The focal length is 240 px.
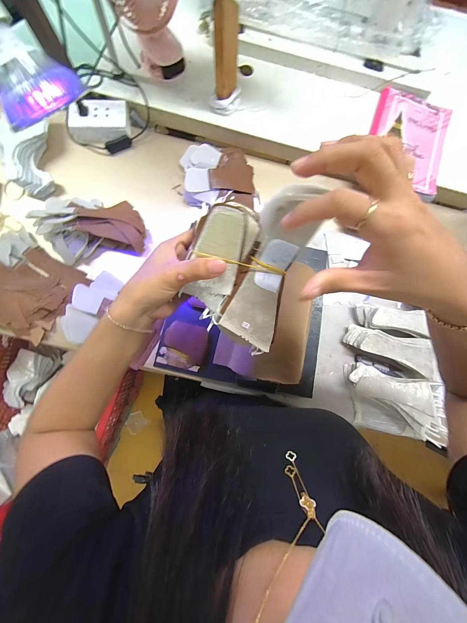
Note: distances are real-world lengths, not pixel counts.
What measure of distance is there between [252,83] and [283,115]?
4.25 inches

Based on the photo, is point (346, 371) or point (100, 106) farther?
point (100, 106)

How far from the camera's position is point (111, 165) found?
1.814 ft

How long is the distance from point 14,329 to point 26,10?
540mm

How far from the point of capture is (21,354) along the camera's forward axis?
0.699 metres

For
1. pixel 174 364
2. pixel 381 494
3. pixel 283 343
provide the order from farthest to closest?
1. pixel 174 364
2. pixel 283 343
3. pixel 381 494

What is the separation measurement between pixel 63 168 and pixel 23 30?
0.211 m

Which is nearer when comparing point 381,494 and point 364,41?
point 381,494

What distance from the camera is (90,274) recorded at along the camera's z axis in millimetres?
501

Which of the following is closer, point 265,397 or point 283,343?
point 283,343

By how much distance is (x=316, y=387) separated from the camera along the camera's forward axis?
1.549 ft

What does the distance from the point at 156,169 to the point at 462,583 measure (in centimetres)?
71.9

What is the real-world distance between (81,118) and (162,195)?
23.0cm

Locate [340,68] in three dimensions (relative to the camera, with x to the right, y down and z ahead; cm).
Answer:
(25.3, -57.1, 55.9)

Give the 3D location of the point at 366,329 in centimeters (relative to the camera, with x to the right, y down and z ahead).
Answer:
(26.4, 3.6, 47.0)

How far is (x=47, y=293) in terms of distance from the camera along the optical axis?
47.6cm

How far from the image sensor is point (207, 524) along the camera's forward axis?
0.167 metres

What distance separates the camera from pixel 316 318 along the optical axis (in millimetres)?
476

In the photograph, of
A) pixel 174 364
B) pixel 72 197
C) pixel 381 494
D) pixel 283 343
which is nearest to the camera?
pixel 381 494

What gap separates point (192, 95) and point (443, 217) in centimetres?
65.7

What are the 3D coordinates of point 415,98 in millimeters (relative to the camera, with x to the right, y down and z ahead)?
(427, -498, 555)

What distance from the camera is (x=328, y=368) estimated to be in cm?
48.4

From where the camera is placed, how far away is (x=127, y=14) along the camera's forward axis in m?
0.471
